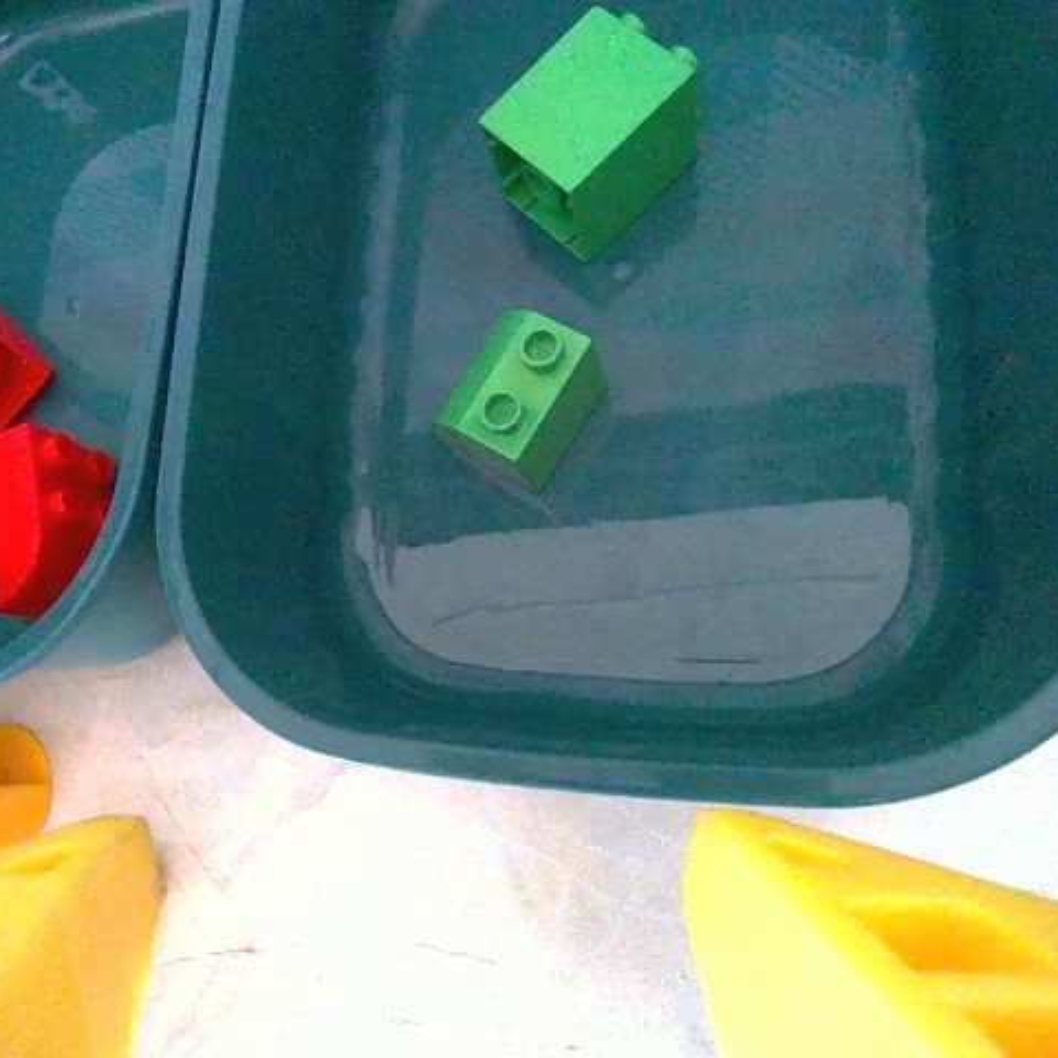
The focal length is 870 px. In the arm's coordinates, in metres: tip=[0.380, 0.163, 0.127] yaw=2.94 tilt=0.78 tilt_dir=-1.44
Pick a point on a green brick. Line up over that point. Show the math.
Green brick: at (594, 133)
Spot straight below the gripper: (567, 809)
Error right in the picture ≈ 0.020 m
Error up in the picture ≈ 0.146 m
Picture right, in the arm's axes = (cos(yaw), sin(yaw)) = (cos(2.94), sin(2.94)) = (-0.980, 0.200)
Picture up, in the arm's axes = (-sin(yaw), cos(yaw)) = (-0.200, -0.980)
Move = error right · picture right + error up · picture up = 0.020 · (-0.980, 0.200) + 0.146 · (-0.200, -0.980) = (-0.049, -0.139) m
Target = tip + move = (0.380, 0.163) + (-0.049, -0.139) = (0.331, 0.024) m
Distance to move = √((-0.049)² + (-0.139)²) = 0.147 m
Lined up to begin with (within 0.02 m)? 0.147 ≥ 0.02, so no
